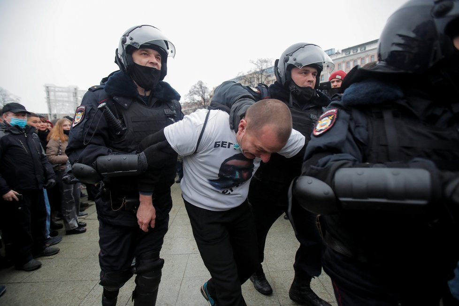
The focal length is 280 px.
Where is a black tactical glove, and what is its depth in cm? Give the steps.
Pixel: (156, 156)
Edge pixels: (138, 164), (172, 148)
Size in pixels = sqrt((172 - 138)^2 + (164 - 148)^2) = 38 px
Actual size ≈ 17.9 cm
Distance from the camera = focal length * actual size / size in pixels = 280 * 17.9 / 38 = 131.9 cm
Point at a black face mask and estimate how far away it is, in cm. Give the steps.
Pixel: (145, 76)
Edge pixels: (132, 69), (157, 82)
Size in pixels = sqrt((157 - 132)^2 + (82 - 69)^2) = 28 px
Actual size ≈ 16.5 cm
Distance from the camera = focal length * actual size / size in pixels = 280 * 16.5 / 28 = 165.0 cm
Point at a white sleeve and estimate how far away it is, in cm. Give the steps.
Pixel: (186, 133)
Edge pixels: (173, 149), (202, 109)
Size in pixels = sqrt((202 - 173)^2 + (149 - 109)^2) = 49 px
Actual size ≈ 22.9 cm
Distance from the camera = focal length * actual size / size in pixels = 280 * 22.9 / 49 = 130.9 cm
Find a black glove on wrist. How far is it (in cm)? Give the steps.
Pixel: (239, 112)
Edge pixels: (230, 127), (247, 98)
Size in pixels = sqrt((247 - 230)^2 + (127 - 98)^2) = 34 px
Actual size ≈ 15.6 cm
Distance from the camera = focal length * actual size / size in pixels = 280 * 15.6 / 34 = 128.5 cm
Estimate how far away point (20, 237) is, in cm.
226.7
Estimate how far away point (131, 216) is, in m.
1.523
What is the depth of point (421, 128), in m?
0.925
